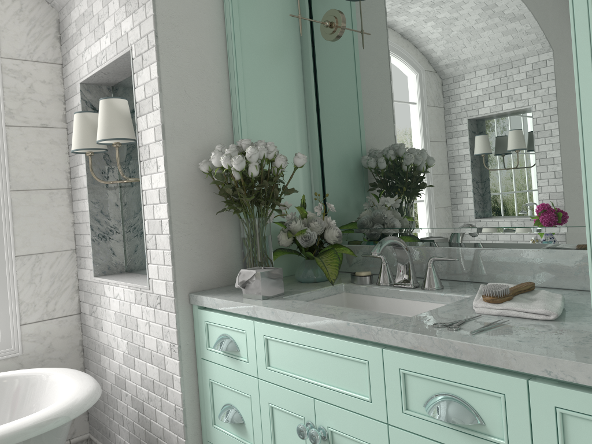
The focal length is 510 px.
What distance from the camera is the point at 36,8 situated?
300 cm

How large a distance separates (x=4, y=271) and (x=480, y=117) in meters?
2.56

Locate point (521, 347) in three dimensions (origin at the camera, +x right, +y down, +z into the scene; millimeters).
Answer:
(503, 329, 1145)

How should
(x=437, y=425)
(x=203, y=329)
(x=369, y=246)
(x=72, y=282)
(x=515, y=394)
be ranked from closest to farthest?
(x=515, y=394), (x=437, y=425), (x=203, y=329), (x=369, y=246), (x=72, y=282)

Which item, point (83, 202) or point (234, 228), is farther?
point (83, 202)

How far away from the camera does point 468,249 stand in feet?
6.50

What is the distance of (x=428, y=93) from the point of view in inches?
82.5

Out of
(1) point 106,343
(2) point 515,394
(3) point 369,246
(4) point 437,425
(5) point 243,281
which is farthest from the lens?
(1) point 106,343

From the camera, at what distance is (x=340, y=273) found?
2.46 m

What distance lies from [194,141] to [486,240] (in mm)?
1281

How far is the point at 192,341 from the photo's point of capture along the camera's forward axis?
7.25 ft

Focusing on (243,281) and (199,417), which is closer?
(243,281)

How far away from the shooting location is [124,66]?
2.59 meters

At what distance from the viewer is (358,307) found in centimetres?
213

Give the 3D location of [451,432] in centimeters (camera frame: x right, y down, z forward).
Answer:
(38, 57, 127)

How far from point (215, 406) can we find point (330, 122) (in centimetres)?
139

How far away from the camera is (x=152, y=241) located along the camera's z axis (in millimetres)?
2290

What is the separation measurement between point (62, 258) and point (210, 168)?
54.8 inches

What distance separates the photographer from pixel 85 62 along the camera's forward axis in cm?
279

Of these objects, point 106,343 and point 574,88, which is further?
point 106,343

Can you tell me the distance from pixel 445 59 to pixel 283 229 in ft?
3.21

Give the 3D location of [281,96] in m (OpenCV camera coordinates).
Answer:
(-0.07, -0.52, 2.53)

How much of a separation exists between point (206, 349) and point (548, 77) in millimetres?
1661
